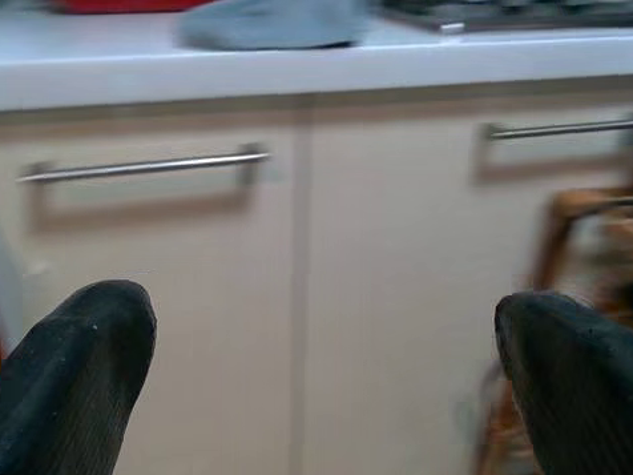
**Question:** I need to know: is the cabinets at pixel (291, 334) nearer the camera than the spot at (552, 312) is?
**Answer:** No

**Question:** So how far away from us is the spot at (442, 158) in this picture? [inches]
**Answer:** 21.6 inches

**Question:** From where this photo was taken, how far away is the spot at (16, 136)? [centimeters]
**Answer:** 40.4 centimeters

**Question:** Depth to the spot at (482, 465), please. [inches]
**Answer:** 33.5 inches

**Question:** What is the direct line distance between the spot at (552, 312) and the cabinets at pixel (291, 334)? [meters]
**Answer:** 0.520 meters

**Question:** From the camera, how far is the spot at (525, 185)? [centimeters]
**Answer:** 59.9 centimeters

